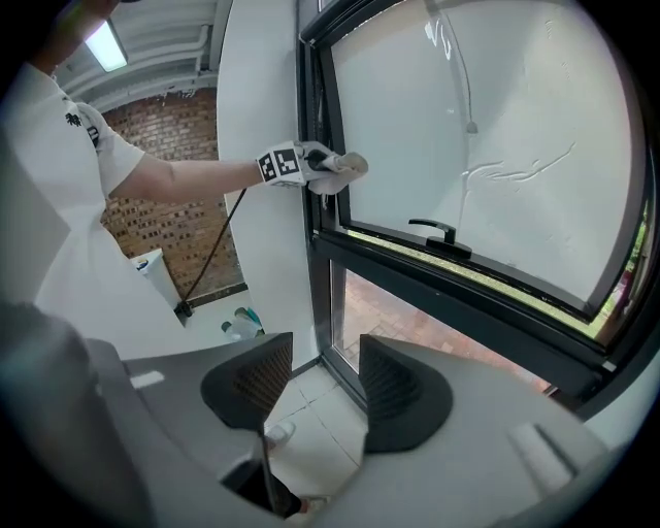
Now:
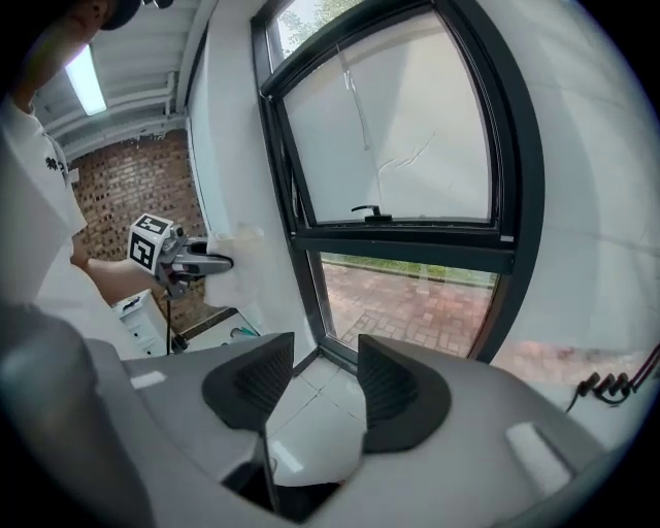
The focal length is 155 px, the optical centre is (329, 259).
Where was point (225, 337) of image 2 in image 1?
[229, 315]
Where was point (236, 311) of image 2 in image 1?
[246, 288]
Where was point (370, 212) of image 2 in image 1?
[439, 235]
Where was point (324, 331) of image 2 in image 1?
[330, 342]
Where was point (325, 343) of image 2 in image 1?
[328, 356]
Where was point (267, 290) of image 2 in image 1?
[272, 295]
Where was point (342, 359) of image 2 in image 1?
[341, 377]
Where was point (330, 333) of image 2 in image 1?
[336, 344]
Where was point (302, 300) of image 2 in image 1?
[313, 309]
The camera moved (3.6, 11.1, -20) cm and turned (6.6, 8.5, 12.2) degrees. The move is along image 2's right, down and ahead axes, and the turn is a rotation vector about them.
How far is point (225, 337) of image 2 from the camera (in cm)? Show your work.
Same point in image 1: (229, 315)
Lens distortion: too large to triangulate
Depth ≈ 131.8 cm
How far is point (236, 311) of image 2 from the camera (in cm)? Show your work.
Same point in image 1: (246, 288)
Lens distortion: too large to triangulate
Depth ≈ 167.7 cm
